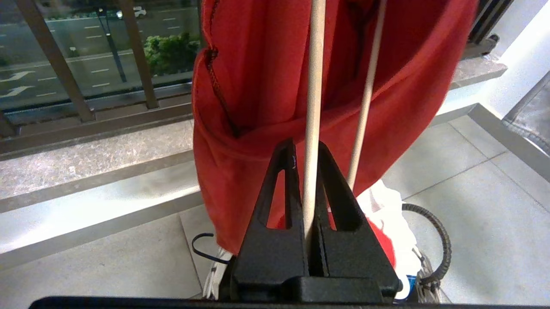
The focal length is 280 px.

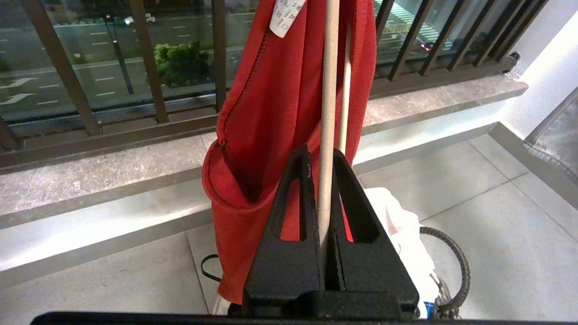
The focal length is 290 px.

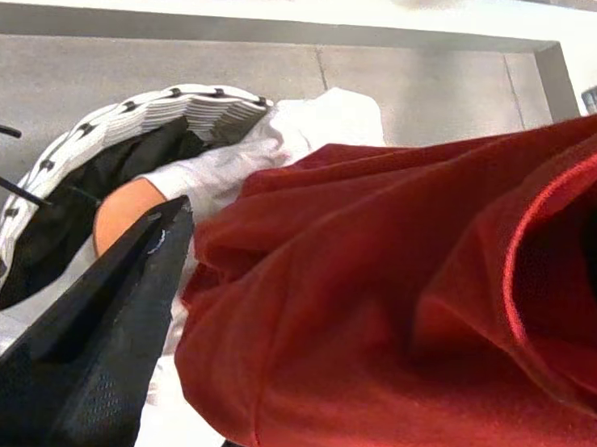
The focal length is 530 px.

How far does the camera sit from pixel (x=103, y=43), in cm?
79.1 centimeters

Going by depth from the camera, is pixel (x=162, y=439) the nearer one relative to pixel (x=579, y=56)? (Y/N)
Y

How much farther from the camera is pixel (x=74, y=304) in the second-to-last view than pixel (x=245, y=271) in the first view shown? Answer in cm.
61.3 centimeters

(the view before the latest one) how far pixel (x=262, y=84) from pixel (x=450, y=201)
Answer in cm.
106.1 centimeters

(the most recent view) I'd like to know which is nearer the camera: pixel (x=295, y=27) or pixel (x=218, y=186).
pixel (x=218, y=186)

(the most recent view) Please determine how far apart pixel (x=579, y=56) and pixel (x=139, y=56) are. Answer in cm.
109.1 centimeters

